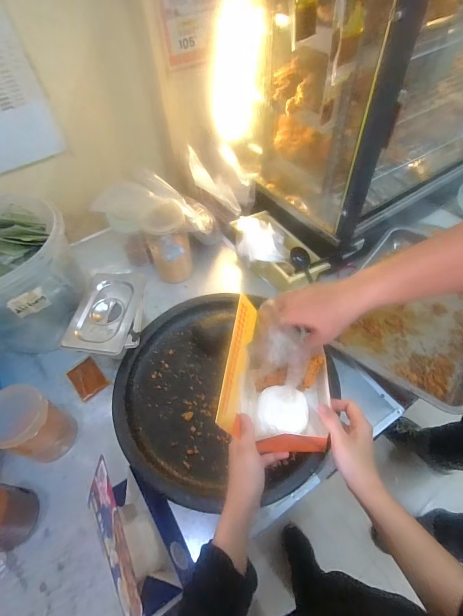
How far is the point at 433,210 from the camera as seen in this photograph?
86.4 cm

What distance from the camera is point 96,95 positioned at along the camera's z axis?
77.9 centimetres

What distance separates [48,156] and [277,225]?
0.574 metres

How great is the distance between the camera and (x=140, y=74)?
792 mm

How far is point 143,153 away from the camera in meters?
0.906

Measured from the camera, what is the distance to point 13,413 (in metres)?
0.479

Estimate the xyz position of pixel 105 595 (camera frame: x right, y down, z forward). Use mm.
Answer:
(-174, 398, 448)

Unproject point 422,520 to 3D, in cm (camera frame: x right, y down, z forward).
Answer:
(66.2, 73.5, 112.2)

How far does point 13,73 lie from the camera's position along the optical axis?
65.9 centimetres

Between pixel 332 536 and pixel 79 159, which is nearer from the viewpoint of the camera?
pixel 79 159

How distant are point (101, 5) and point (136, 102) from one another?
0.187 metres

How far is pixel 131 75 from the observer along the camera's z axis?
786mm

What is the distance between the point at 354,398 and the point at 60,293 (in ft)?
1.922

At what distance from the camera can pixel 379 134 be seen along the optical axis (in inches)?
21.08

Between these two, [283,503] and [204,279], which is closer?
[283,503]

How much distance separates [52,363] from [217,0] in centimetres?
82.4

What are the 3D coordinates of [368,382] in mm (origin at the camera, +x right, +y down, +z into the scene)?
(258, 142, 612)

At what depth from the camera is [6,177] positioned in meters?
0.733

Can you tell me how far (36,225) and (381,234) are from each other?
756mm

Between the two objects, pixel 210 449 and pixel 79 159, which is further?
pixel 79 159

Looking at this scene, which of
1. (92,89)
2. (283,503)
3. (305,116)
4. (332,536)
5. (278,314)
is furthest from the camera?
(332,536)

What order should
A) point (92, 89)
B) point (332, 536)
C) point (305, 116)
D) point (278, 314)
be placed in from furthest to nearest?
1. point (332, 536)
2. point (92, 89)
3. point (305, 116)
4. point (278, 314)

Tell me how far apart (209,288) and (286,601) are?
3.483 ft
